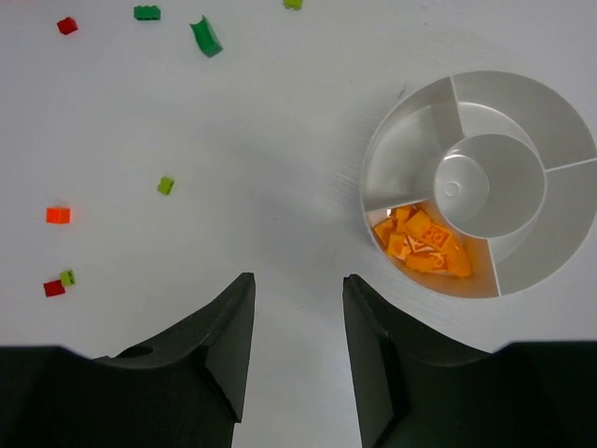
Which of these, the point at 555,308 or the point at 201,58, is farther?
the point at 201,58

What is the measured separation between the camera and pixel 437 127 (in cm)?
28.1

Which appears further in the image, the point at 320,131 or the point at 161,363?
the point at 320,131

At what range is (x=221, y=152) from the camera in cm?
35.5

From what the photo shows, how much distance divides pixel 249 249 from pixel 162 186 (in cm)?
10.7

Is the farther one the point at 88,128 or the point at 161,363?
the point at 88,128

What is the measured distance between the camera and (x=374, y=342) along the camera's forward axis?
3.33 inches

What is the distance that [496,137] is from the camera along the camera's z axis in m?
0.212

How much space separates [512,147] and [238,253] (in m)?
0.249

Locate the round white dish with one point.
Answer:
(373, 159)

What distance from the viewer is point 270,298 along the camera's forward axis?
0.360 m

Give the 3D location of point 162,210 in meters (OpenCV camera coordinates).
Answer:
(-0.144, -0.018, 0.369)

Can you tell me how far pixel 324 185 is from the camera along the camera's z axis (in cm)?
34.3

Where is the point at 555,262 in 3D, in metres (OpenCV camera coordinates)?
(0.160, 0.022, 0.232)

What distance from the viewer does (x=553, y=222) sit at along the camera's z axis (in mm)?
246

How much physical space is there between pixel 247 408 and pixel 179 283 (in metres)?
0.145

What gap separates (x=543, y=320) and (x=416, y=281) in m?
0.159

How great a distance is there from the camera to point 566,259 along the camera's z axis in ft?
0.749
